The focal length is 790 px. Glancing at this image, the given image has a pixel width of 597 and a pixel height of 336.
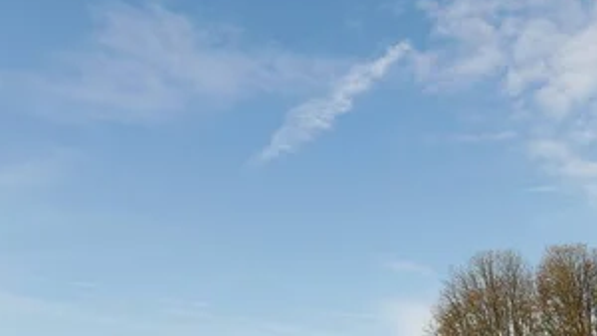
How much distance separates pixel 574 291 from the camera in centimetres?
7628

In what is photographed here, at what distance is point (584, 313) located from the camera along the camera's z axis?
75.8 metres

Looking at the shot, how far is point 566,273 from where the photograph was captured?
3028 inches

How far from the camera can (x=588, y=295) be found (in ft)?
250

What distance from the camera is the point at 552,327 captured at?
77602 mm
